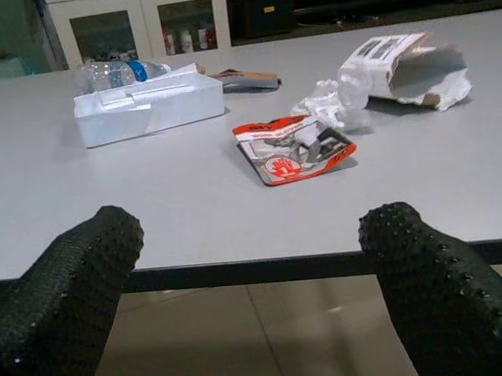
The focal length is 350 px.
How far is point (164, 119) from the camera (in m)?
0.375
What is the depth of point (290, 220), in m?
0.230
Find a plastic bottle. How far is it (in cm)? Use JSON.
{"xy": [96, 76], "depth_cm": 44.5}
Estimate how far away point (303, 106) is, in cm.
33.1
